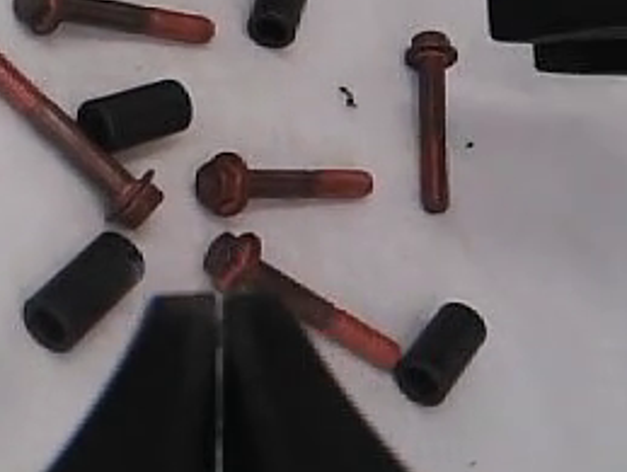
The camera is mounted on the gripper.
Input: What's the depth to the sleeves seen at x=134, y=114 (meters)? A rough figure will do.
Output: 0.36 m
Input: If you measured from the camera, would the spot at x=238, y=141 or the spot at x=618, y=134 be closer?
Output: the spot at x=238, y=141
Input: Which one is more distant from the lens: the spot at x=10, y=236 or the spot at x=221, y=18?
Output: the spot at x=221, y=18
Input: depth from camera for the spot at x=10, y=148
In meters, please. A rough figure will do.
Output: 0.34 m
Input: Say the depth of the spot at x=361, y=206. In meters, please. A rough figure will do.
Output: 0.42 m
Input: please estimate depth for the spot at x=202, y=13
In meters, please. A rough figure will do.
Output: 0.41 m
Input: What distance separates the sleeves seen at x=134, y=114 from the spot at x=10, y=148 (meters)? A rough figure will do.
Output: 0.04 m
